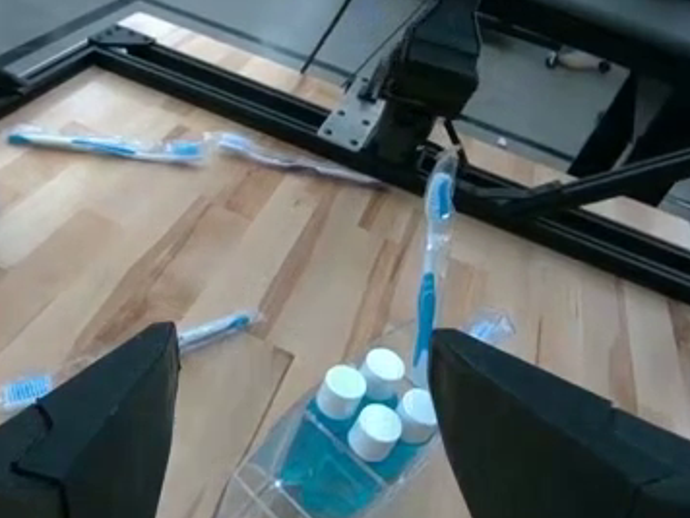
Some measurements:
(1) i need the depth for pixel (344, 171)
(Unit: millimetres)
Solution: 670 millimetres from the camera.
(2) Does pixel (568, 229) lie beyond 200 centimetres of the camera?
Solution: No
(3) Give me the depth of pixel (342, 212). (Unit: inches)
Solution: 24.6 inches or so.
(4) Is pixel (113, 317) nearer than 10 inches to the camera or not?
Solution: No
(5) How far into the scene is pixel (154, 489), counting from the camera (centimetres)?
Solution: Maybe 9.0 centimetres.
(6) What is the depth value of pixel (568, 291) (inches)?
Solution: Its depth is about 25.1 inches.
